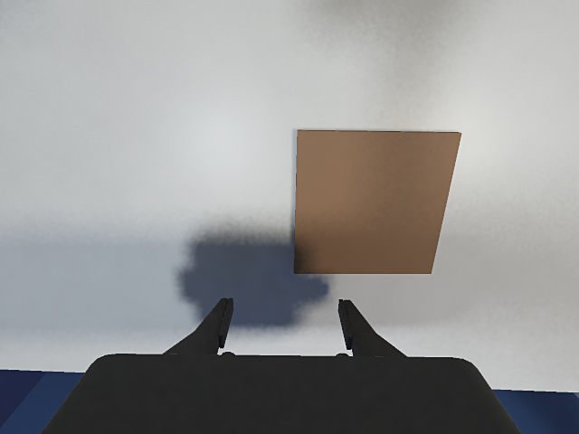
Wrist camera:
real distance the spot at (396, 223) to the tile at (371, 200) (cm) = 1.7
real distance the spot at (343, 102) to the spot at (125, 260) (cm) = 12.5
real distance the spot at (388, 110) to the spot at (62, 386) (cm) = 43.8
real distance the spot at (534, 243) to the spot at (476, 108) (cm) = 7.7
